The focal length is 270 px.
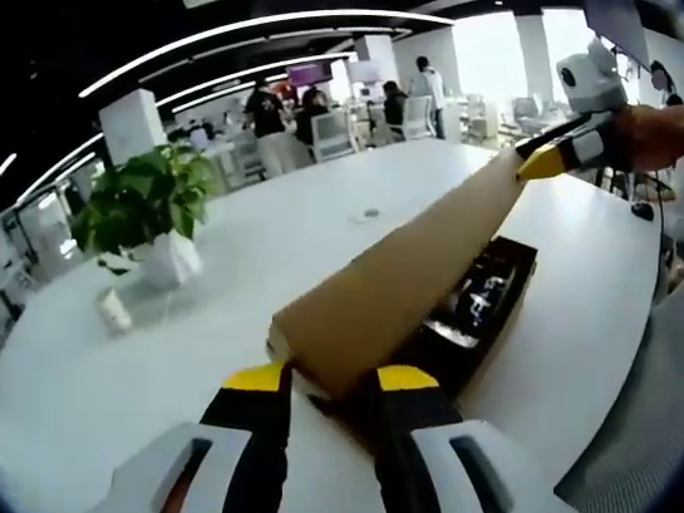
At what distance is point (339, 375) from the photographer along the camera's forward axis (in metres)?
0.090

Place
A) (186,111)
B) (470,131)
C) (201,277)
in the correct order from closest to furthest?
(201,277) < (470,131) < (186,111)

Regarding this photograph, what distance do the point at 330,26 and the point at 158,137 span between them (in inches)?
170.27

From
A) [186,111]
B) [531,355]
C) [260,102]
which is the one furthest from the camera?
[186,111]

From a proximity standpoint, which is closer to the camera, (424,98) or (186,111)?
(424,98)

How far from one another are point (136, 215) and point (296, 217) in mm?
395

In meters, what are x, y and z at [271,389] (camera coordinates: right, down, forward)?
(-0.025, 0.048, 0.085)

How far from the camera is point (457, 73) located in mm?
4366

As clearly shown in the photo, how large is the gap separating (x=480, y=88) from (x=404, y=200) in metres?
5.419

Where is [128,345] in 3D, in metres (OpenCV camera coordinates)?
(-0.405, 0.176, 0.368)

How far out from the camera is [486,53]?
351.6 centimetres

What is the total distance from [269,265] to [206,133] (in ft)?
19.326

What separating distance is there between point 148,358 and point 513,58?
5.858 metres

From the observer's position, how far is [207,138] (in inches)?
181.28

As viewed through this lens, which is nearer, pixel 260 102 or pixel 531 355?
pixel 531 355

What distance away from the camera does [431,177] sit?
748mm

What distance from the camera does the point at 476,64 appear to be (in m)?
3.869

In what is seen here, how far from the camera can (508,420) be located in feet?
0.637

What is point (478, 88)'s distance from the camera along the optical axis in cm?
409.9

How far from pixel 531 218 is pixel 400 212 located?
0.307 m

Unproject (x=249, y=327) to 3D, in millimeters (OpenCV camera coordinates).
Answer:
(-141, 110, 380)

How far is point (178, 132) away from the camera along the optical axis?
195.87 inches

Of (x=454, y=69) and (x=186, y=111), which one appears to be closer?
(x=454, y=69)
